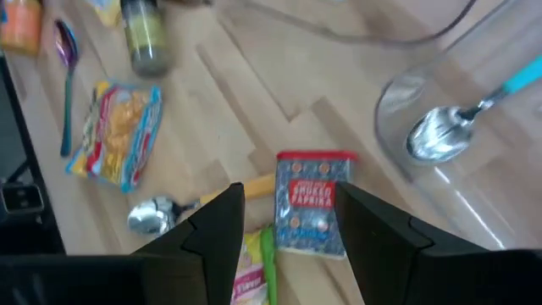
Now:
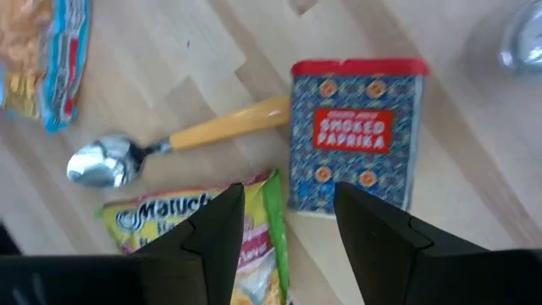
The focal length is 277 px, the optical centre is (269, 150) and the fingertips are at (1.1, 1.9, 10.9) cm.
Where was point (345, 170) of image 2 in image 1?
[308, 220]
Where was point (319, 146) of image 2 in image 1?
[293, 204]
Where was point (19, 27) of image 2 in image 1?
[121, 127]
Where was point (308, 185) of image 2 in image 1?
[285, 230]
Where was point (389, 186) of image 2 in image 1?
[336, 232]
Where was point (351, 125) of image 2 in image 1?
[311, 190]
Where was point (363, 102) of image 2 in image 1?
[317, 176]
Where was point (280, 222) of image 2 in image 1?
[271, 262]
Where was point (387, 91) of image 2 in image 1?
[330, 169]
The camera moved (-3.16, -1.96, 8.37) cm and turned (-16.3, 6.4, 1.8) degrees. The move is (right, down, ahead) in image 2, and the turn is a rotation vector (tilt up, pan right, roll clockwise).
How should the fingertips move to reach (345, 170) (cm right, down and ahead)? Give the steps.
Match in image 1: (308, 220)
Lens distortion: small
Corrected for the turn = (308, 220) rotated by (16.3, -6.4, -1.8) degrees = (277, 139)
Disparity in x = 277 - 345 = -68 px
Pixels from centre = 277 - 269 = 8 px
Depth = (focal length * move right - pixels from centre * move ahead) / disparity = (277 * (-3.16) - 8 * 8.37) / (-68) = (-875.32 - 66.96) / (-68) = -942.28 / (-68) = 13.9 cm
Right of the camera = (x - centre x) * depth / focal length = (345 - 269) * 13.9 / 277 = 3.8 cm
Down from the camera = (y - centre y) * depth / focal length = (170 - 150) * 13.9 / 277 = 1.0 cm
From the fingertips = (right, down, depth) - fingertips = (3.8, 1.0, 13.9) - (1.1, 1.9, 10.9) = (2.7, -0.9, 3.0) cm
Is that point where the fingertips would close? no
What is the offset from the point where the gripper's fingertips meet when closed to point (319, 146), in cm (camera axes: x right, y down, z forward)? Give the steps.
Match in image 1: (293, 204)
Lens distortion: small
Corrected for the turn = (293, 204) rotated by (16.3, -6.4, -1.8) degrees = (262, 124)
Disparity in x = 262 - 319 = -57 px
Pixels from centre = 262 - 269 = -7 px
Depth = (focal length * move right - pixels from centre * move ahead) / disparity = (277 * (-3.16) - (-7) * 8.37) / (-57) = (-875.32 - (-58.59)) / (-57) = -816.73 / (-57) = 14.3 cm
Right of the camera = (x - centre x) * depth / focal length = (319 - 269) * 14.3 / 277 = 2.6 cm
Down from the camera = (y - centre y) * depth / focal length = (146 - 150) * 14.3 / 277 = -0.2 cm
From the fingertips = (right, down, depth) - fingertips = (2.6, -0.2, 14.3) - (1.1, 1.9, 10.9) = (1.5, -2.1, 3.4) cm
Is that point where the fingertips would close? no
